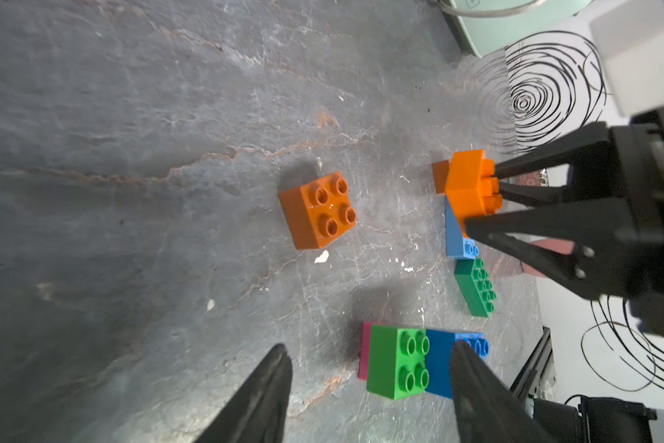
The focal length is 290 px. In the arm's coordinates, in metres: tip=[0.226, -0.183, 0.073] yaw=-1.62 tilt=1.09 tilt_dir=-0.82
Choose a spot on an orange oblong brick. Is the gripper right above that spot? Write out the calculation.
Orange oblong brick: pixel (321, 215)
Going straight down, the gripper lands at: (254, 324)
Error right in the image ~ 0.023 m
Error up in the image ~ 0.048 m
Image right, in the arm's axes = (cos(yaw), sin(yaw)) = (cos(-1.62), sin(-1.62)) = (-0.049, -0.999)
Image up, in the arm's axes = (-sin(yaw), cos(yaw)) = (0.999, -0.049)
Move = error right * image right + error up * image up = 0.023 * (-0.049, -0.999) + 0.048 * (0.999, -0.049) = (0.047, -0.025) m
Goal = tip + move = (0.226, -0.183) + (0.047, -0.025) = (0.273, -0.208) m
Distance to move = sqrt(0.047**2 + (-0.025)**2) = 0.053 m
Lined up (within 0.02 m)? 0.053 >= 0.02, so no
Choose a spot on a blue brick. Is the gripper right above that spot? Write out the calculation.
Blue brick: pixel (442, 337)
Going straight down, the gripper lands at: (254, 324)
Error right in the image ~ 0.093 m
Error up in the image ~ -0.016 m
Image right, in the arm's axes = (cos(yaw), sin(yaw)) = (cos(-1.62), sin(-1.62)) = (-0.049, -0.999)
Image up, in the arm's axes = (-sin(yaw), cos(yaw)) = (0.999, -0.049)
Move = error right * image right + error up * image up = 0.093 * (-0.049, -0.999) + (-0.016) * (0.999, -0.049) = (-0.021, -0.092) m
Goal = tip + move = (0.226, -0.183) + (-0.021, -0.092) = (0.205, -0.275) m
Distance to move = sqrt((-0.021)**2 + (-0.092)**2) = 0.094 m
Lined up (within 0.02 m)? 0.094 >= 0.02, so no
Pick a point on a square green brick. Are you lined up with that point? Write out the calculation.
Square green brick: pixel (399, 346)
Going straight down, the gripper lands at: (254, 324)
Error right in the image ~ 0.062 m
Error up in the image ~ -0.016 m
Image right, in the arm's axes = (cos(yaw), sin(yaw)) = (cos(-1.62), sin(-1.62)) = (-0.049, -0.999)
Image up, in the arm's axes = (-sin(yaw), cos(yaw)) = (0.999, -0.049)
Move = error right * image right + error up * image up = 0.062 * (-0.049, -0.999) + (-0.016) * (0.999, -0.049) = (-0.019, -0.061) m
Goal = tip + move = (0.226, -0.183) + (-0.019, -0.061) = (0.207, -0.244) m
Distance to move = sqrt((-0.019)**2 + (-0.061)**2) = 0.064 m
Lined up (within 0.02 m)? 0.064 >= 0.02, so no
